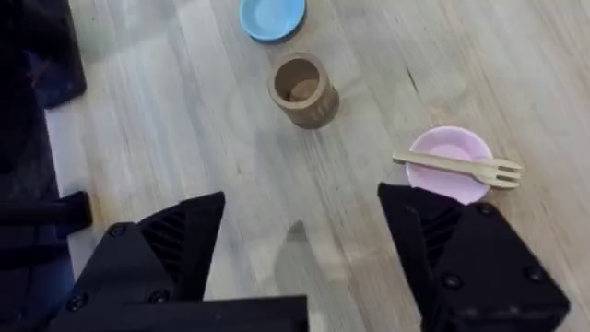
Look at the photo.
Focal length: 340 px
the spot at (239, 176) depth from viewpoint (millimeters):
376
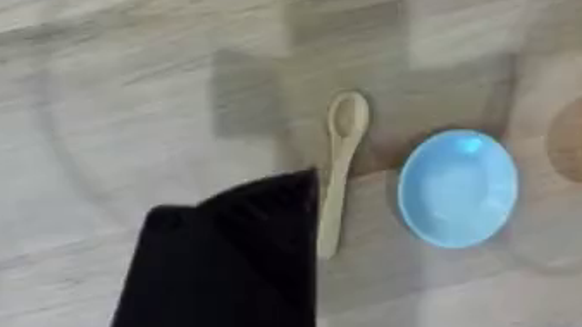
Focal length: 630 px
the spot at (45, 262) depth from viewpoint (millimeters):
414
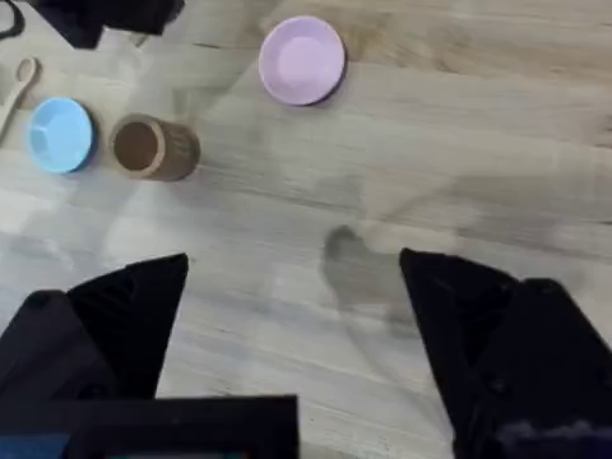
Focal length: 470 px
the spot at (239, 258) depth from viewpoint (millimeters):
451
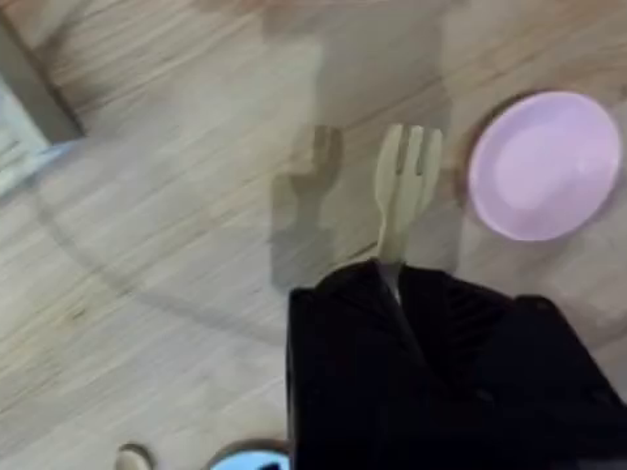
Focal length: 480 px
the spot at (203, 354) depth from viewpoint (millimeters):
287
